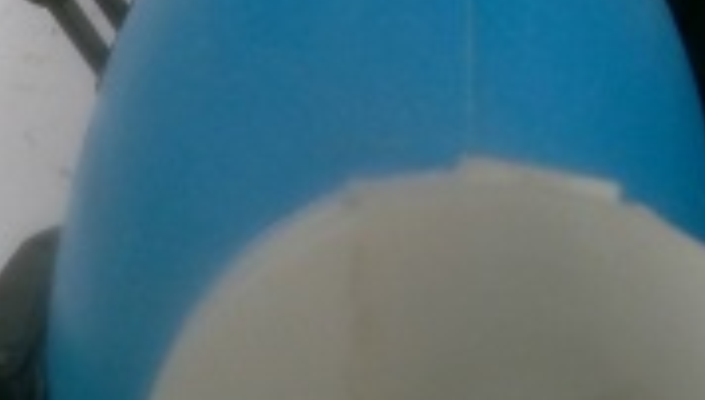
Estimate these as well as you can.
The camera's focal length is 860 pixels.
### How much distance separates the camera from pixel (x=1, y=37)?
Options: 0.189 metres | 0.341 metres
0.341 metres

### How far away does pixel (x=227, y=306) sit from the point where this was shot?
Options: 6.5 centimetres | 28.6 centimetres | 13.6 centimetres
6.5 centimetres

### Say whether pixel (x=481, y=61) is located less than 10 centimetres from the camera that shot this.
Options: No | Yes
Yes

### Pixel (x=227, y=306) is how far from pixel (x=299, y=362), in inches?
0.3 inches

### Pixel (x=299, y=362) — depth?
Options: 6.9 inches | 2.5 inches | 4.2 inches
2.5 inches

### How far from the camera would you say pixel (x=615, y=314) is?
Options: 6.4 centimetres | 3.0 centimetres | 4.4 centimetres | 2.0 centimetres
6.4 centimetres

